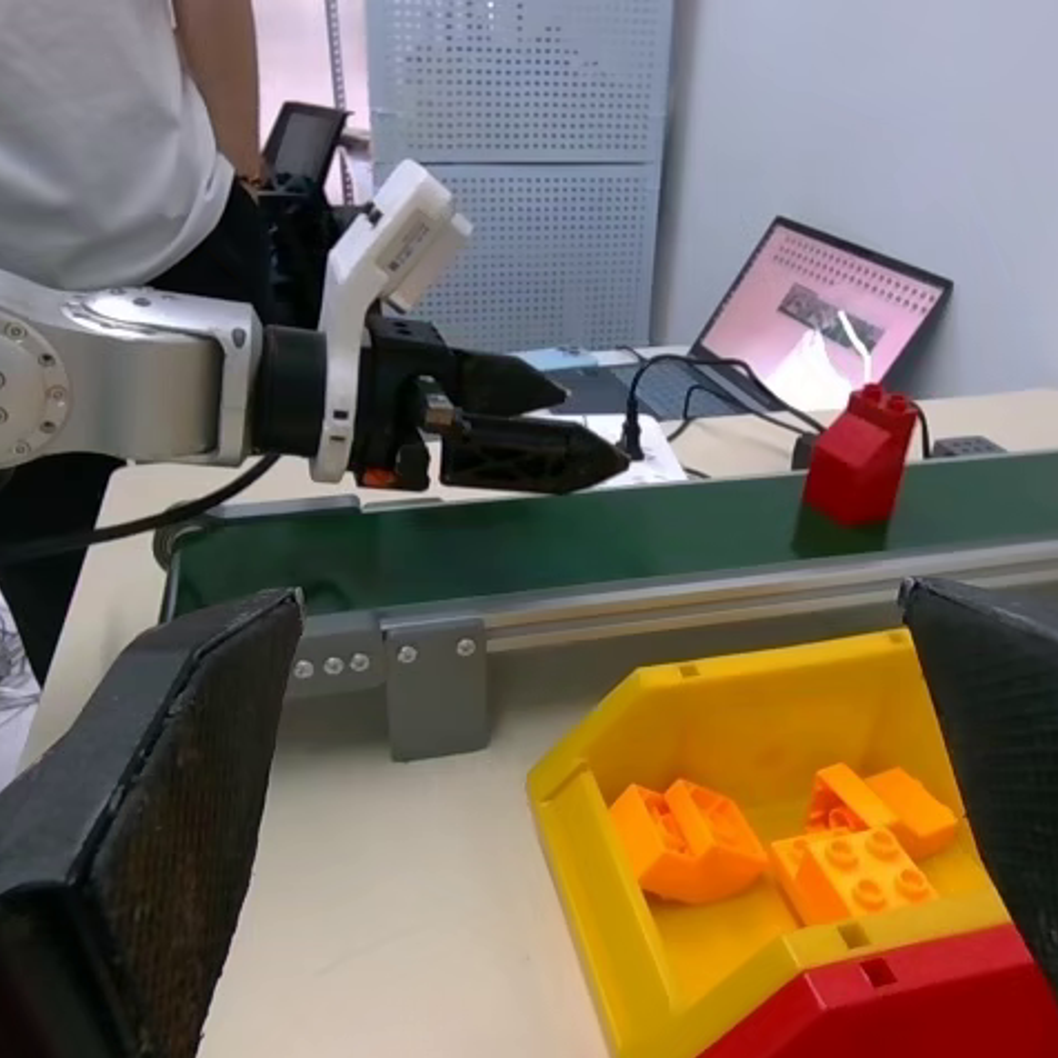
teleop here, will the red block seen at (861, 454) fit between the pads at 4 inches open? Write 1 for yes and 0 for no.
1
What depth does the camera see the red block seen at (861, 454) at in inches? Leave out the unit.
15.5
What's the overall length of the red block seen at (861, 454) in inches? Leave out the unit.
2.5
